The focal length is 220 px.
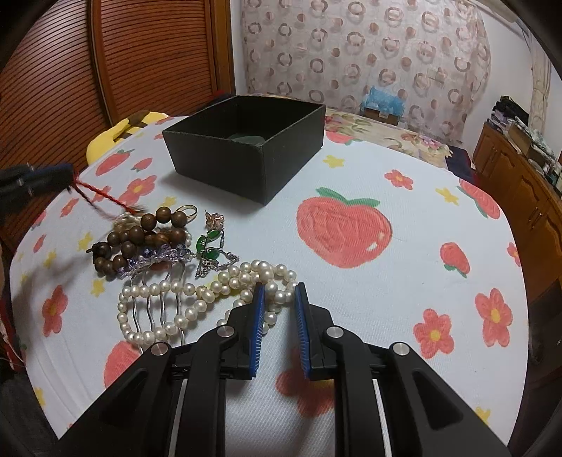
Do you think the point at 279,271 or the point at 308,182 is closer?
the point at 279,271

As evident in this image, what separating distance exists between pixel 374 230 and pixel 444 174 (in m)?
0.176

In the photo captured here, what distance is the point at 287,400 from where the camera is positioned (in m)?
0.089

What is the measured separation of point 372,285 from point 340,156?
0.539ft

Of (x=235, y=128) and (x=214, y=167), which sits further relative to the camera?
(x=235, y=128)

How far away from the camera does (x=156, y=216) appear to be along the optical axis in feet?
0.501

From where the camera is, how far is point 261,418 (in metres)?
0.083

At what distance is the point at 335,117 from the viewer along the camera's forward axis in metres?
1.061

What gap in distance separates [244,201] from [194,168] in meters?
0.068

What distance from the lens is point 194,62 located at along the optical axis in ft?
2.756

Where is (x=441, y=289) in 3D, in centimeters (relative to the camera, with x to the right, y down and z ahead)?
(11.9, 3.8, 12.4)

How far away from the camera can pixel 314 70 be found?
1.526m

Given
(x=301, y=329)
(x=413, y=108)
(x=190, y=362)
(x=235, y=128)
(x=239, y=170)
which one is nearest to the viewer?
(x=190, y=362)

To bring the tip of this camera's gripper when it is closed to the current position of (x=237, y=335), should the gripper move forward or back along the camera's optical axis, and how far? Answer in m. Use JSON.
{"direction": "back", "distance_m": 0.052}

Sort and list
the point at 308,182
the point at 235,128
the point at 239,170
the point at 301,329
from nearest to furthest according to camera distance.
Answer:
the point at 301,329 → the point at 239,170 → the point at 308,182 → the point at 235,128

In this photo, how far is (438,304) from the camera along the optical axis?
4.60 inches

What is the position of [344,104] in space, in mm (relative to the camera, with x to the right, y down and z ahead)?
(591, -1228, 1678)

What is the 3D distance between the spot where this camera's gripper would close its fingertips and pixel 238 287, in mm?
28

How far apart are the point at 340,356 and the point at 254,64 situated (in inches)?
95.06

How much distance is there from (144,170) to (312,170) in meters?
0.219

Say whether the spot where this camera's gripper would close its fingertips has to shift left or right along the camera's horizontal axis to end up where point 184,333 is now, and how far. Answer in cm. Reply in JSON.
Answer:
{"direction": "left", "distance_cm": 6.0}

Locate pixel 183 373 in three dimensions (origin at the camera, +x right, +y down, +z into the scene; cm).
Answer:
(-3.4, 4.8, 6.0)

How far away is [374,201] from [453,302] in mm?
113

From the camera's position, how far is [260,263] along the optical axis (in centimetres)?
13.1

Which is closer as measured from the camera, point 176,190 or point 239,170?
point 239,170

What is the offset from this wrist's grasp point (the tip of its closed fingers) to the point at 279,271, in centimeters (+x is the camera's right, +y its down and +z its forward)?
(-0.2, -1.5, 0.4)

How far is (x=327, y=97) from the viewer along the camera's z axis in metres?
1.686
